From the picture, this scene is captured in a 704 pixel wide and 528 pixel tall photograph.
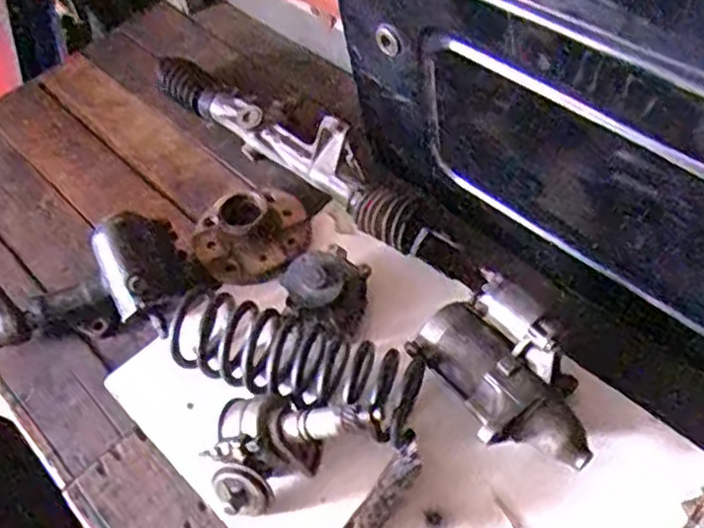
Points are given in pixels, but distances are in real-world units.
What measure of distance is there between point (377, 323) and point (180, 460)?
10.06 inches

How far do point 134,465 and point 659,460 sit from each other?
0.51 metres

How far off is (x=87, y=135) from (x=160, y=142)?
115 millimetres

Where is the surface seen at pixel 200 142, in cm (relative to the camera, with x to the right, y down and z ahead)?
(-20.8, -16.6, 101.1)

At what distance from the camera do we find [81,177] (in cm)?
102.5

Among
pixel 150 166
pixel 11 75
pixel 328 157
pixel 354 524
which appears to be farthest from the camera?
pixel 11 75

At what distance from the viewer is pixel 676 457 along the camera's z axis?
69.1 centimetres

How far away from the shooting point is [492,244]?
0.82 meters

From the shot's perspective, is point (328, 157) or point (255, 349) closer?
point (255, 349)

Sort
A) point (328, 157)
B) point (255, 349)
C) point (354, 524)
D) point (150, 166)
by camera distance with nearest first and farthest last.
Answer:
1. point (354, 524)
2. point (255, 349)
3. point (328, 157)
4. point (150, 166)

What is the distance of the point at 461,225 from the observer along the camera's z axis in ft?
2.71

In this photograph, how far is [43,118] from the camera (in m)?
1.06

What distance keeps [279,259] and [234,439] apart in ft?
0.82

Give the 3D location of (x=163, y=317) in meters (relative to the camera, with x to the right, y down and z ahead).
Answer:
(-0.206, 0.059, 0.810)

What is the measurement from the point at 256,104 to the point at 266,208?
17.4 cm

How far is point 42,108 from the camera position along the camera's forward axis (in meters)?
1.06

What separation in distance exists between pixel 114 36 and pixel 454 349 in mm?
817

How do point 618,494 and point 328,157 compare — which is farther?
point 328,157

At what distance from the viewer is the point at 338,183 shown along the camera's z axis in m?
0.89

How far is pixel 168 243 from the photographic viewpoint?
816mm

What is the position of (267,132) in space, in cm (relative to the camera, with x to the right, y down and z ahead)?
(-11.0, -17.0, 95.9)

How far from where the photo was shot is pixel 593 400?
72.8cm

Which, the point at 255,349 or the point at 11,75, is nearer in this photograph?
the point at 255,349
